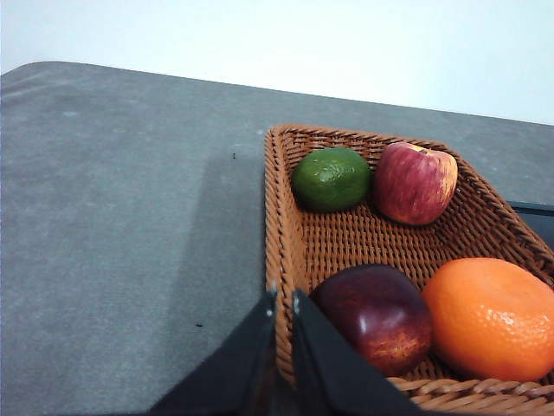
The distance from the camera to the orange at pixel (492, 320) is 206 mm.
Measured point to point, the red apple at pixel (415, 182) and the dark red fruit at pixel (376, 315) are 169 mm apart.
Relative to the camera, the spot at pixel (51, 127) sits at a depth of 460 mm.
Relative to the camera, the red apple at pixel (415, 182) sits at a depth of 332 mm.
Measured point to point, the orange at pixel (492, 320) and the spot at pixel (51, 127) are 483 mm apart.
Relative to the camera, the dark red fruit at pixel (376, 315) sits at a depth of 193 mm.
